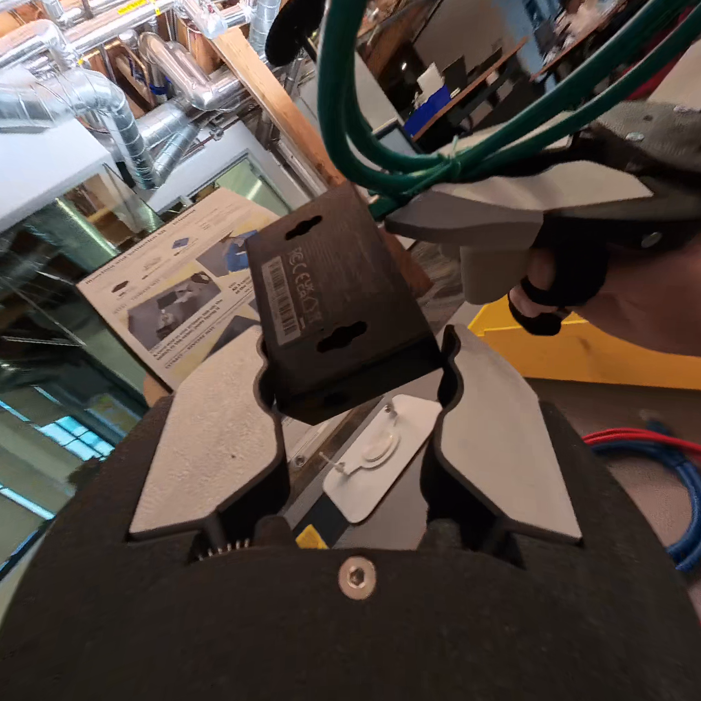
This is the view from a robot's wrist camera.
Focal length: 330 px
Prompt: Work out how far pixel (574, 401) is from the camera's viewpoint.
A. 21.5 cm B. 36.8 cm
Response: B.

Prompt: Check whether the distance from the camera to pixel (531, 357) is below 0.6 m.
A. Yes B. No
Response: A.

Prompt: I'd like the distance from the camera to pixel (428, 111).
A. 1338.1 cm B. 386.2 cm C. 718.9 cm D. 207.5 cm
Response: D.

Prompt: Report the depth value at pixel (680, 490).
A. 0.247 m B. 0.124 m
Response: A.

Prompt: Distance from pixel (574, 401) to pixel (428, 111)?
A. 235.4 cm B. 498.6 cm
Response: A.

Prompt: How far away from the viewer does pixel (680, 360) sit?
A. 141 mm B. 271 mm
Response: B.

